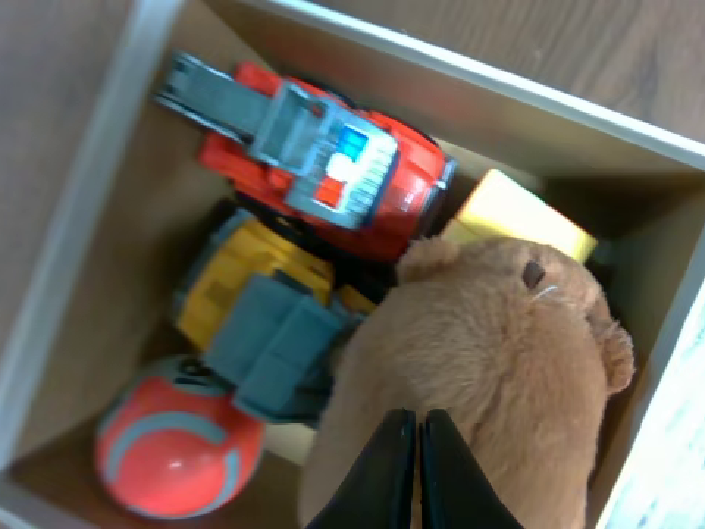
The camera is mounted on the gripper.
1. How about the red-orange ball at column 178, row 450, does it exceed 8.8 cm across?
no
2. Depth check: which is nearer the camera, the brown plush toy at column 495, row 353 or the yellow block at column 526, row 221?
The brown plush toy is closest.
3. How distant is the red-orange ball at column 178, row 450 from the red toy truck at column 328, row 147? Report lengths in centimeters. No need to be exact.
Around 12 cm.
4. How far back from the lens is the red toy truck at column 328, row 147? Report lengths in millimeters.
Somewhere near 163 mm.
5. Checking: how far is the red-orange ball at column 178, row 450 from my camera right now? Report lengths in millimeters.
The red-orange ball at column 178, row 450 sits about 167 mm away.
